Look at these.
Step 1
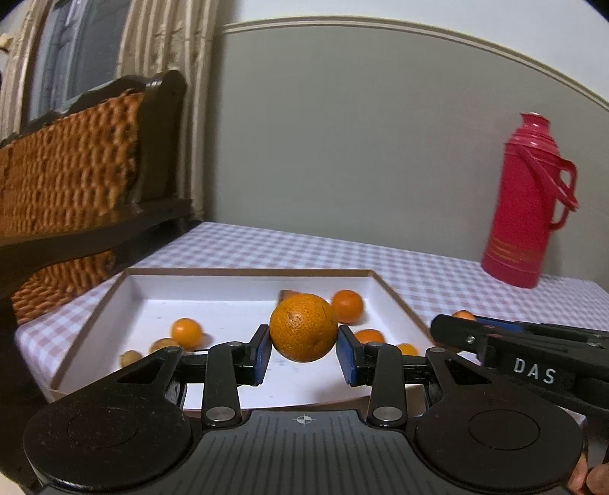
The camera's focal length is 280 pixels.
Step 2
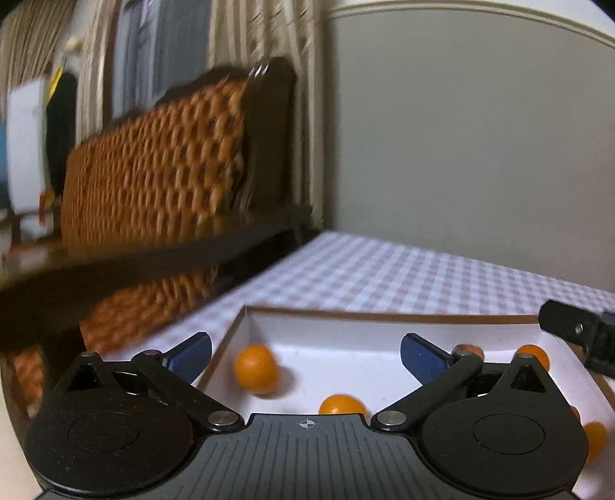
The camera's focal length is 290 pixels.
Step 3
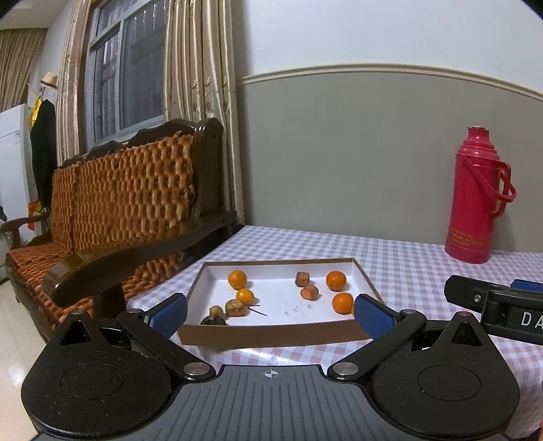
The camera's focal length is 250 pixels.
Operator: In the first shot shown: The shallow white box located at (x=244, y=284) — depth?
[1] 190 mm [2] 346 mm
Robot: [2]
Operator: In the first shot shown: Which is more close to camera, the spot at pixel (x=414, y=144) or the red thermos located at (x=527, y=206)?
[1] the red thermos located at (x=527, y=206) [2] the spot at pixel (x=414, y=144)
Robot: [1]
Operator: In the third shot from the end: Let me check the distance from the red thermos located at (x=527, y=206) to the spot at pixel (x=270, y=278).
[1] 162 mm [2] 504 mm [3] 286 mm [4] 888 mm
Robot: [2]
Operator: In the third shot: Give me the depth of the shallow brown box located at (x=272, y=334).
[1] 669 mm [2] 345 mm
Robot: [2]
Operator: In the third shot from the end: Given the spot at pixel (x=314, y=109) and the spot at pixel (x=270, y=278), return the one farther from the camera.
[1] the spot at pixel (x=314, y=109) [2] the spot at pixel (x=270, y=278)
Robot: [1]
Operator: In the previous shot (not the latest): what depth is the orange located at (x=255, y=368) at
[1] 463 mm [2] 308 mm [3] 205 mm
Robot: [3]
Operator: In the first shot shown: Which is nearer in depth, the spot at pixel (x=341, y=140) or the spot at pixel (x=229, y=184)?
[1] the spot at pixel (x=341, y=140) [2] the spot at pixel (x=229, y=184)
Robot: [1]
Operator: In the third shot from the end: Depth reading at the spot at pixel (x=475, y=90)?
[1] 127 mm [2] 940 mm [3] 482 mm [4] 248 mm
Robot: [3]
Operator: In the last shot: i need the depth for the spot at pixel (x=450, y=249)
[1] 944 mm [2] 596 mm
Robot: [2]
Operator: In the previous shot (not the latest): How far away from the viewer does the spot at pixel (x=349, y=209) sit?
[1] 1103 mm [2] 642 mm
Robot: [2]
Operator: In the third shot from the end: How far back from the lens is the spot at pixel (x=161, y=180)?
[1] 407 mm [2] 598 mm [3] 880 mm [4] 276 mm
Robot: [2]
